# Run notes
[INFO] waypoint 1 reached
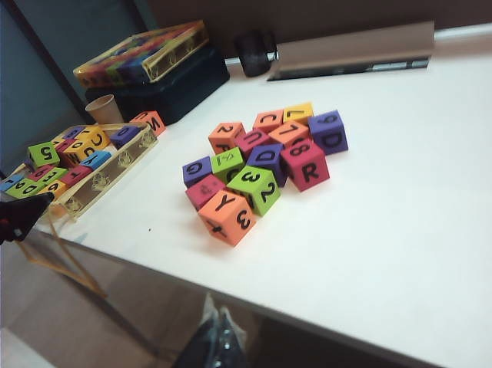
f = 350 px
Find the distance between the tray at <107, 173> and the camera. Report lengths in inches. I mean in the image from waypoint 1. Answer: 28 inches.
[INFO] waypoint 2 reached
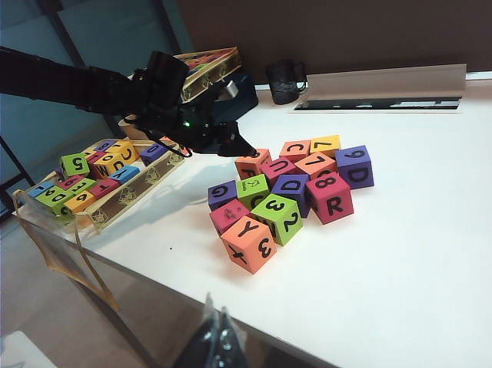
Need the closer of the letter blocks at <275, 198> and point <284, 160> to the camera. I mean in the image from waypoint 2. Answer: The letter blocks at <275, 198>.
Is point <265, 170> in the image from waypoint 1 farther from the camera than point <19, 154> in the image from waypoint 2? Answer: No.
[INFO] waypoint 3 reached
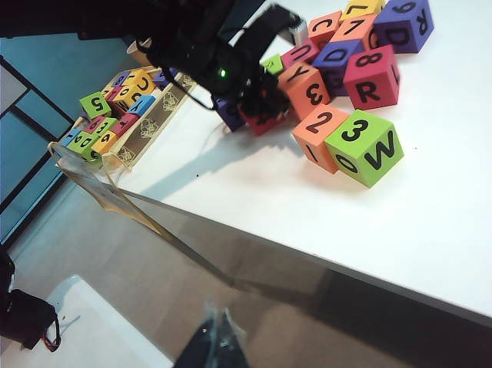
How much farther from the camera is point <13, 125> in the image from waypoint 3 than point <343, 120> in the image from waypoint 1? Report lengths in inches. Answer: 70 inches.
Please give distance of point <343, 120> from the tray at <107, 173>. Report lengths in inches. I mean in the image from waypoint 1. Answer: 19 inches.
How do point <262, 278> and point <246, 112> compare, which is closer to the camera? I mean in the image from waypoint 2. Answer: Point <262, 278>.
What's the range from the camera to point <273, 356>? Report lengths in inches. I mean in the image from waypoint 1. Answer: 43 inches.
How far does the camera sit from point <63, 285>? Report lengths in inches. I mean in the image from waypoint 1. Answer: 65 inches.
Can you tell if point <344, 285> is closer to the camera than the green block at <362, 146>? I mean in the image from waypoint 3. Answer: No.
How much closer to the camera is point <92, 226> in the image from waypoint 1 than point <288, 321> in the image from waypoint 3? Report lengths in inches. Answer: 18 inches.
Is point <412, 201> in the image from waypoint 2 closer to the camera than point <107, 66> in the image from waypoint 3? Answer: Yes.
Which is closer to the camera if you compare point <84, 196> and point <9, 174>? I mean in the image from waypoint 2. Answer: Point <84, 196>.
